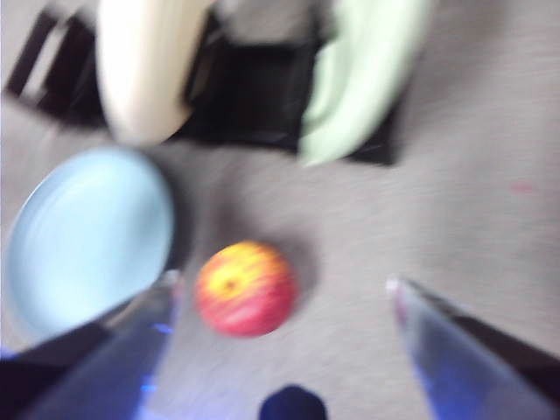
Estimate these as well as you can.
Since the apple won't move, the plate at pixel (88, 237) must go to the right in the image to meet it.
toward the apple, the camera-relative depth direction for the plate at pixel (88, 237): closer
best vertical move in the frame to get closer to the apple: down
